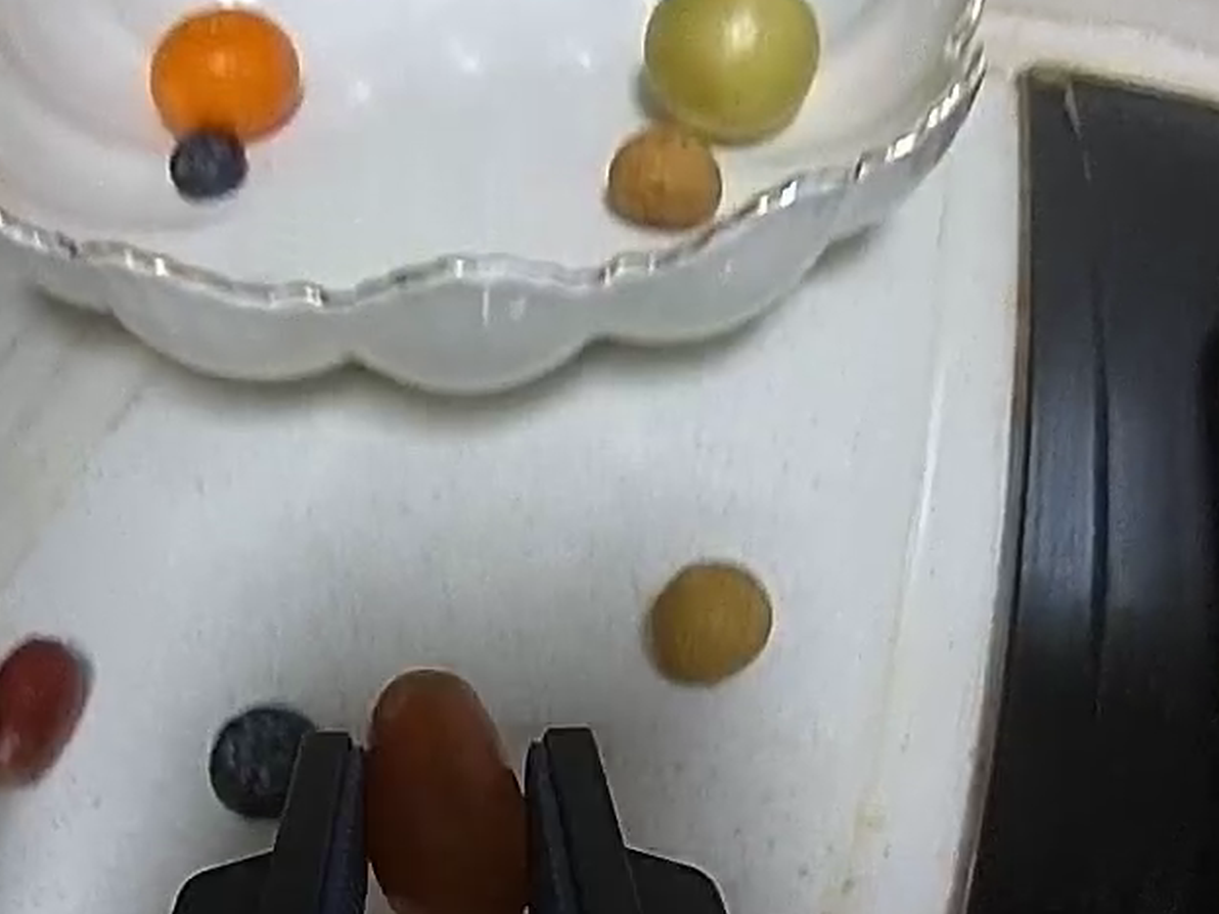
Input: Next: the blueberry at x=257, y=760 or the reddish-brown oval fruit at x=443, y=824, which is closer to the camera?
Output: Closer: the reddish-brown oval fruit
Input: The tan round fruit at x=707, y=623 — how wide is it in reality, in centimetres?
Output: I'd estimate 2.6 cm.
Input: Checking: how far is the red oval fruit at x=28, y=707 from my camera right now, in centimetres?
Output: I'd estimate 22.0 cm.
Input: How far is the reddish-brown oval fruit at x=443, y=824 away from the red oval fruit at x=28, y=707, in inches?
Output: 5.2 in or so.
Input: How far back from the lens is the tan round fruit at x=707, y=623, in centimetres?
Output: The depth is 21.1 cm.
